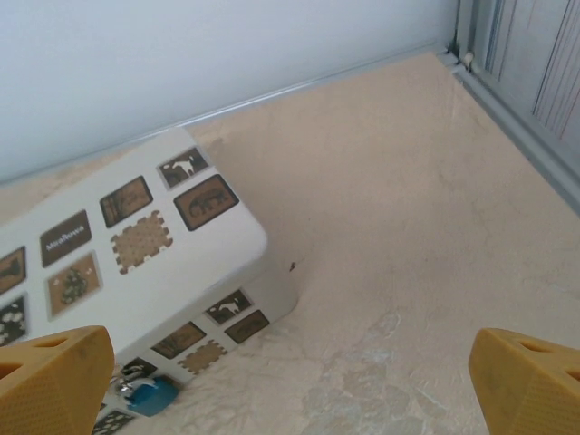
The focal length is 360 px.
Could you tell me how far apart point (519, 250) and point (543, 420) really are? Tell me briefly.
Approximately 22.5 cm.
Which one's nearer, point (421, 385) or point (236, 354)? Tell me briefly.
Point (421, 385) is closer.
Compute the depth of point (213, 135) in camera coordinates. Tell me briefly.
44.7 cm or so.
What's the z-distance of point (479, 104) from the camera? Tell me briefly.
Roughly 37.1 cm from the viewpoint.
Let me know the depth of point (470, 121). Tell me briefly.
That's 35.0 cm.
